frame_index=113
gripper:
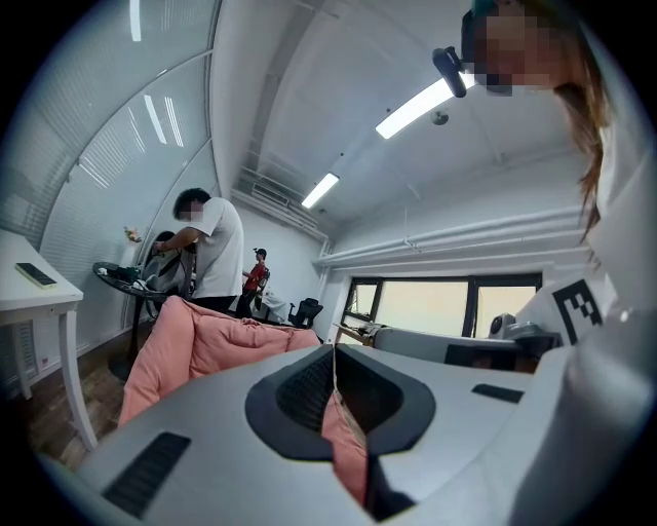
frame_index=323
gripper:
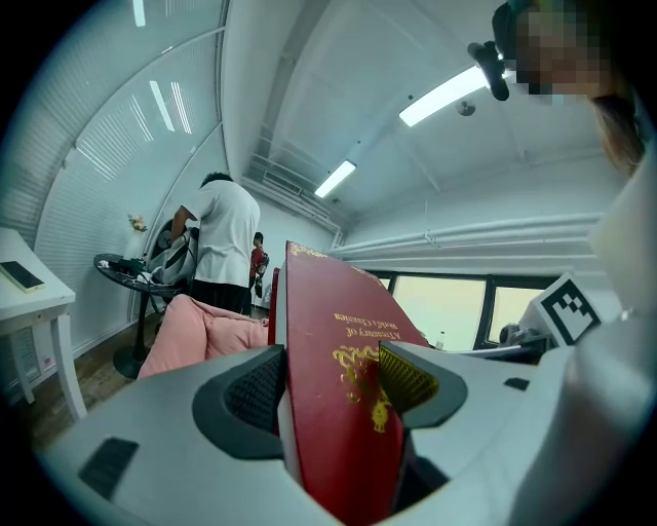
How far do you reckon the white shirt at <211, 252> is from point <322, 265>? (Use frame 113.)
3.45 metres
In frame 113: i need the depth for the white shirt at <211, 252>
0.83 metres
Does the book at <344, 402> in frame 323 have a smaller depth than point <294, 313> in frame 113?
yes
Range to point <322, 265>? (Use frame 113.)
4.23 metres
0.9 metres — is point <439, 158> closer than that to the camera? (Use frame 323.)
no
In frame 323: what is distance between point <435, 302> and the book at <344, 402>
2.52 metres
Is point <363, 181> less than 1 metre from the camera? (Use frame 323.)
no
